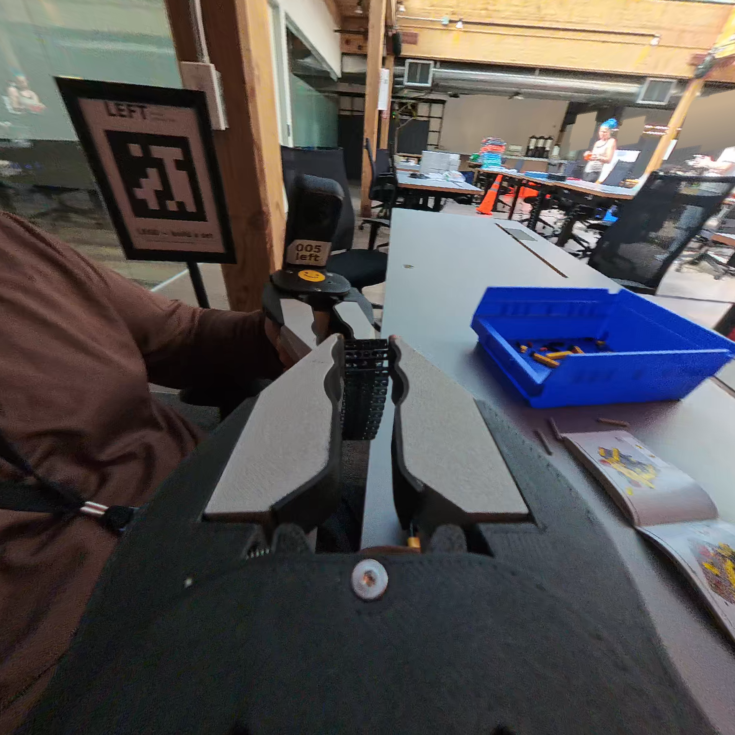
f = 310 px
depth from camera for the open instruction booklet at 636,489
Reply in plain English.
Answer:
The camera is separated from the open instruction booklet at 636,489 by 32.9 cm.
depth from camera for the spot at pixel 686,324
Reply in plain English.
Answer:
The camera is separated from the spot at pixel 686,324 by 48.2 cm.
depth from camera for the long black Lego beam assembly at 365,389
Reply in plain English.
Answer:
The camera is separated from the long black Lego beam assembly at 365,389 by 16.5 cm.
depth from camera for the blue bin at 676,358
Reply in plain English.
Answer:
The camera is separated from the blue bin at 676,358 by 40.5 cm.
